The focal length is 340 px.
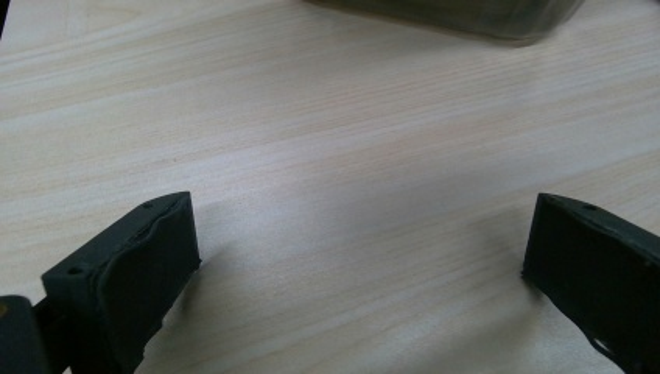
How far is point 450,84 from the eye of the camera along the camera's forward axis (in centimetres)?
13.4

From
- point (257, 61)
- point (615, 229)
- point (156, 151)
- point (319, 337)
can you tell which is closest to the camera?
point (615, 229)

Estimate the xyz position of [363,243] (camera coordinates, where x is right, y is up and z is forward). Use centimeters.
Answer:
(1.1, -1.8, 10.7)

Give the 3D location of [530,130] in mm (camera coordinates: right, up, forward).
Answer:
(74, 21, 125)

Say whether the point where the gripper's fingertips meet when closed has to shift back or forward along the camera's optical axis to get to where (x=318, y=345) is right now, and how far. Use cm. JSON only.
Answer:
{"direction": "back", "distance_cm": 1.8}

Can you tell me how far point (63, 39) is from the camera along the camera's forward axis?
146mm

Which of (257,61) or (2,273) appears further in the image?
(257,61)

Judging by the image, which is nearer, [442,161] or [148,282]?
[148,282]

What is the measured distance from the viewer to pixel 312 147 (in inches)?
4.75

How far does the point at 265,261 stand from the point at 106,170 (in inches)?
2.55

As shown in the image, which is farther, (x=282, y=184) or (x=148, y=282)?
(x=282, y=184)

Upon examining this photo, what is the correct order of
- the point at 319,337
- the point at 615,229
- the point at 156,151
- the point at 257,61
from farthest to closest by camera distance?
the point at 257,61 > the point at 156,151 > the point at 319,337 > the point at 615,229

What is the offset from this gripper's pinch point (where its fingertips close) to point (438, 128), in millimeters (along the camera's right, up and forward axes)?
(31, 29, 12)

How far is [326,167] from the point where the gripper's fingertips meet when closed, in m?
0.019

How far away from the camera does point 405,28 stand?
14.9 cm

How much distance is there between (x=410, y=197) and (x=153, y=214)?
7.7 centimetres

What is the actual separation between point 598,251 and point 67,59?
192 mm

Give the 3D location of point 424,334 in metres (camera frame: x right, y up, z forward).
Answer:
(0.027, -0.042, 0.096)

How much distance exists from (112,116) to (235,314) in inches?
3.45

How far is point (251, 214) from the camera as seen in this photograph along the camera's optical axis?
0.361ft

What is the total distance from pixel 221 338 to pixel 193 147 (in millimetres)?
64

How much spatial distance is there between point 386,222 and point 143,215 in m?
0.070

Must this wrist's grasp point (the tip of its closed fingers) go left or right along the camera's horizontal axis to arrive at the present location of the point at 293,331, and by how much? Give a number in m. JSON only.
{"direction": "left", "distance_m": 0.020}

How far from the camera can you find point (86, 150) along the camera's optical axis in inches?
4.69

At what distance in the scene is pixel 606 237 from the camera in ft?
0.219

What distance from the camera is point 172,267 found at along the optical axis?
0.249ft

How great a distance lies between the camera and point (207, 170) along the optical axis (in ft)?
0.380
